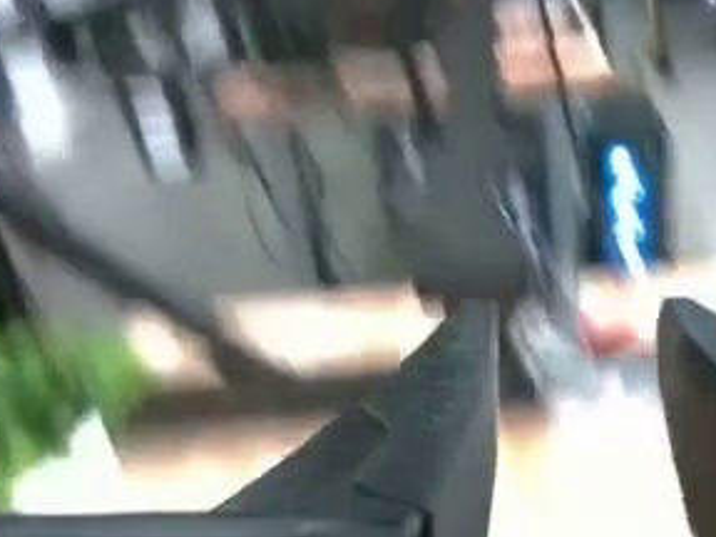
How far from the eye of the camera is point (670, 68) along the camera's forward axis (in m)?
4.459

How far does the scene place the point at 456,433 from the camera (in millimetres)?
69

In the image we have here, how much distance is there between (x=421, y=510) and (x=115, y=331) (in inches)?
23.67

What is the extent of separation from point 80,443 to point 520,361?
317 mm

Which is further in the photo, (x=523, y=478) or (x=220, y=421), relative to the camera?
(x=220, y=421)

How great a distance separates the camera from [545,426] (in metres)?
0.632

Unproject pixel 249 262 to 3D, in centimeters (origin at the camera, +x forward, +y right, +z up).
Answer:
(178.6, -21.7, 1.6)

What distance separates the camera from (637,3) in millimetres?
4198

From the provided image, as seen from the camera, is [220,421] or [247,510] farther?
[220,421]

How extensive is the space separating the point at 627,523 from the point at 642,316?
0.225 metres

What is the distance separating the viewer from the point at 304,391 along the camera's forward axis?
67.4cm

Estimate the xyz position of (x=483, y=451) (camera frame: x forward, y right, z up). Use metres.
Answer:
(0.081, 0.013, -0.018)

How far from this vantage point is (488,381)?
0.082 m

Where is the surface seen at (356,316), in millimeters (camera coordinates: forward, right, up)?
(827, 3, -47)

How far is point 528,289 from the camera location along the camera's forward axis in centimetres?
58.2

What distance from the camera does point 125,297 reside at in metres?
0.637

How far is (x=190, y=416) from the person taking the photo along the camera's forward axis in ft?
2.339

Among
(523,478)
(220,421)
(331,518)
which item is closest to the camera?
(331,518)

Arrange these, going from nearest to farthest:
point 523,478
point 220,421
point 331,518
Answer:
point 331,518 → point 523,478 → point 220,421

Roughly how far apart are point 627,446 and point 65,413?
15.32 inches

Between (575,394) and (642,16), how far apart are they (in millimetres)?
4132

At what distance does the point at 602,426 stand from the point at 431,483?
0.595 metres
